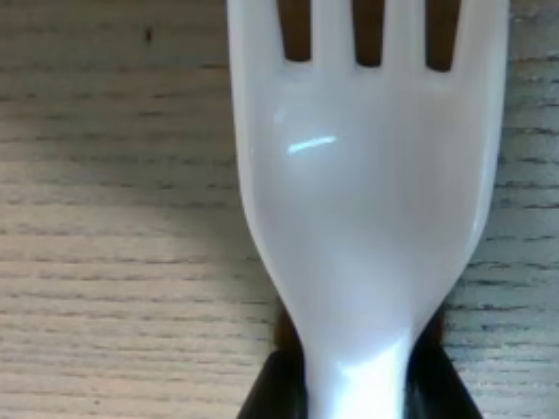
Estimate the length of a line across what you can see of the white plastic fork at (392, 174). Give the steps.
True size ≈ 2.7 cm
Edges: (239, 174), (494, 174)
Apparent size = 494 - 239 = 255 px
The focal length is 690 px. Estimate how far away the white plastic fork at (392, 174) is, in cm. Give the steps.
Distance from the camera = focal length × true size / apparent size = 690 × 2.7 / 255 = 7.3 cm
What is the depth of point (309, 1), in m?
0.06
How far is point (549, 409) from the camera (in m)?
0.10
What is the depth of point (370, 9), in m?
0.06
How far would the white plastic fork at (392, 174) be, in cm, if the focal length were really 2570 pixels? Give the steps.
Distance from the camera = focal length × true size / apparent size = 2570 × 2.7 / 255 = 27.2 cm
